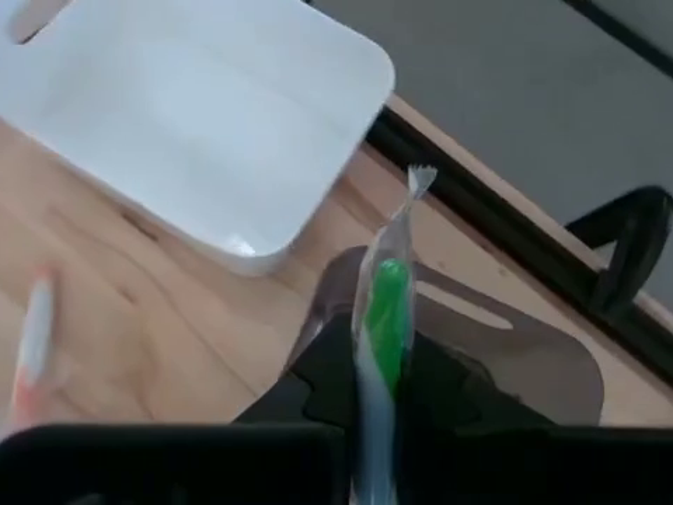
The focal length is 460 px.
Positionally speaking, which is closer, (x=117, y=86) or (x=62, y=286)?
(x=62, y=286)

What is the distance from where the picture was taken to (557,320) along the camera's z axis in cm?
29.7

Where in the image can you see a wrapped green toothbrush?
(384,321)

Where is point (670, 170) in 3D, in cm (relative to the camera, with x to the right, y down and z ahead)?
(101.0, -24.8, 139.6)

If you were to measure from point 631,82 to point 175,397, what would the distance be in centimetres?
172.2

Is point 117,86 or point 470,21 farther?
point 470,21

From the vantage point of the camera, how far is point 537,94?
55.57 inches

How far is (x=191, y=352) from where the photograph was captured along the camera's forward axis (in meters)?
0.261

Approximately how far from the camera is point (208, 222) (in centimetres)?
27.5

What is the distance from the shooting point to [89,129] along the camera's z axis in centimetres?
28.8

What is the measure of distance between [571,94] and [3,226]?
1.564 m

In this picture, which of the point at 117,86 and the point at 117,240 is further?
the point at 117,86

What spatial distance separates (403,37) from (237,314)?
1.363 meters

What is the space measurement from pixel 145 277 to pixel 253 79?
5.99 inches

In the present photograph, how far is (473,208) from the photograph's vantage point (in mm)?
299

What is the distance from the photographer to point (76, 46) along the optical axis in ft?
0.964

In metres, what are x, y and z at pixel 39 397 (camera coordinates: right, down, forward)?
(-0.164, 0.080, 0.244)

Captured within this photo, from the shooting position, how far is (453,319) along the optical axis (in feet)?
0.946
